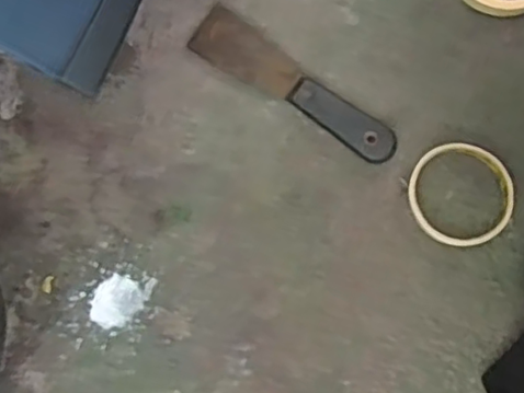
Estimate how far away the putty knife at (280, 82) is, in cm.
58.8
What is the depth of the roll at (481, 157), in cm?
56.6
